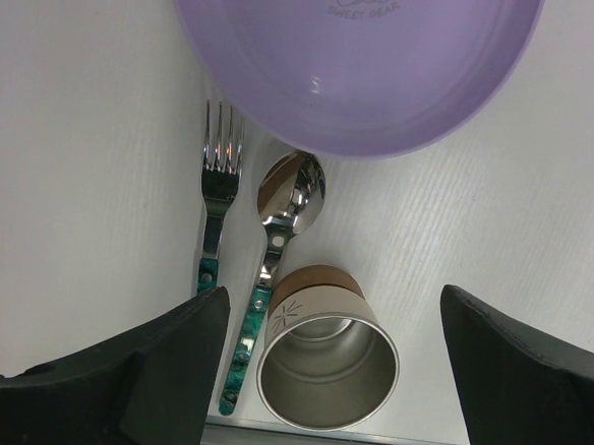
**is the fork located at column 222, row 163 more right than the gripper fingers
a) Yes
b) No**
b

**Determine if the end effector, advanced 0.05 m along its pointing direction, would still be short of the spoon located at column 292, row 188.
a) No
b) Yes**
b

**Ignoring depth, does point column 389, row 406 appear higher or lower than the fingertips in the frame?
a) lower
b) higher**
a

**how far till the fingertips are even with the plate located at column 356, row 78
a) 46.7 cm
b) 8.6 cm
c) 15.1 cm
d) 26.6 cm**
c

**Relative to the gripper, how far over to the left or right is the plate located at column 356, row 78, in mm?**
Right by 13 mm

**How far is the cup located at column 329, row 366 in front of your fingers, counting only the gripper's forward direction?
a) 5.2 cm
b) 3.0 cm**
b

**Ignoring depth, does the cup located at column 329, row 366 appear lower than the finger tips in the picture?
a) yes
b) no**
a

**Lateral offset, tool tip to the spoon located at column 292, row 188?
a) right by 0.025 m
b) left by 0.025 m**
b

